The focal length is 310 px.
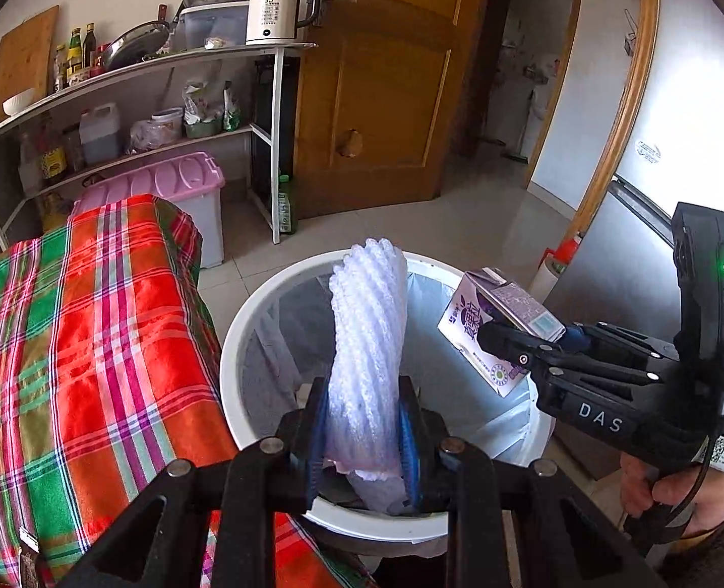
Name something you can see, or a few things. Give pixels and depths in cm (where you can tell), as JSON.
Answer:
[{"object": "white foam net sleeve", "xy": [367, 340]}, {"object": "green bottle", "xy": [285, 205], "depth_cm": 107.0}, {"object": "wooden door", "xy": [375, 96], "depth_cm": 104.0}, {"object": "white trash bin", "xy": [244, 322], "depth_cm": 21.0}, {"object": "fridge", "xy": [676, 170]}, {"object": "carton", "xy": [468, 319], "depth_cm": 18.8}]

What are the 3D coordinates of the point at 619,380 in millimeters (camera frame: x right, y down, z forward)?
(116, 37, 99)

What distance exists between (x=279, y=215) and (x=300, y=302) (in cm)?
91.4

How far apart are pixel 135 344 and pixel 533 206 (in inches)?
92.67

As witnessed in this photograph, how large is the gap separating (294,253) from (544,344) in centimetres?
103.5

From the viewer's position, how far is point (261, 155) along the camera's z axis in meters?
1.114

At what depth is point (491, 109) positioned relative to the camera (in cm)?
244.0

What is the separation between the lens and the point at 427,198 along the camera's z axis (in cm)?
157.1

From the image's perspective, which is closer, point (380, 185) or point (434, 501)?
point (434, 501)

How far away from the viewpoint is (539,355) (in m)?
0.132

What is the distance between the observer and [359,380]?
3.98 inches

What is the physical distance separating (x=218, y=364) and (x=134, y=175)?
1008 millimetres

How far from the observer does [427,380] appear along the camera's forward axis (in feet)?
1.049

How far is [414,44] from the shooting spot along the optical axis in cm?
92.3

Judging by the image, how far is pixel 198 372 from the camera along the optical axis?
181 mm

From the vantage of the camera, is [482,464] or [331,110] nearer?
[482,464]

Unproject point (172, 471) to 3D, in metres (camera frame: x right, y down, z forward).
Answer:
(-0.051, 0.047, 0.061)
